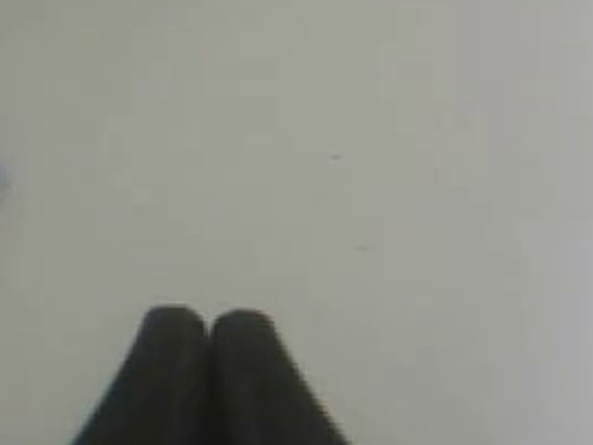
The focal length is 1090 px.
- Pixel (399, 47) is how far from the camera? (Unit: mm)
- 445 millimeters
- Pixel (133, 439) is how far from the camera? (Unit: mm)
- 89 millimeters
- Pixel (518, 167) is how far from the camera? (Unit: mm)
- 388 millimeters
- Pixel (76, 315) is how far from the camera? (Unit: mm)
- 334 millimeters
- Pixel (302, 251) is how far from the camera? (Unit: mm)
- 356 millimeters
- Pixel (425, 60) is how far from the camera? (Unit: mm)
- 438 millimeters
